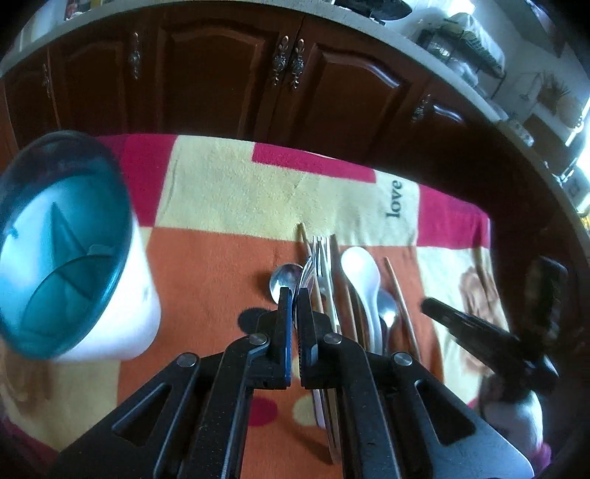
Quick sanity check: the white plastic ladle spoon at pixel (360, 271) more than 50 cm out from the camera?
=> No
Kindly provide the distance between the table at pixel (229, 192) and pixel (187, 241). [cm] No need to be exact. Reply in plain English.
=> Roughly 7 cm.
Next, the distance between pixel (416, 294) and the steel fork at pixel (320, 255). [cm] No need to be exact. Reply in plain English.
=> Around 14 cm, point to point.
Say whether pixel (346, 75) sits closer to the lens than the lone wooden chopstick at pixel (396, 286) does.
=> No
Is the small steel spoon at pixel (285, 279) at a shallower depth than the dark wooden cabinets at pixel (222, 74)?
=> Yes
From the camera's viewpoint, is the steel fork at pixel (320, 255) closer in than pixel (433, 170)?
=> Yes
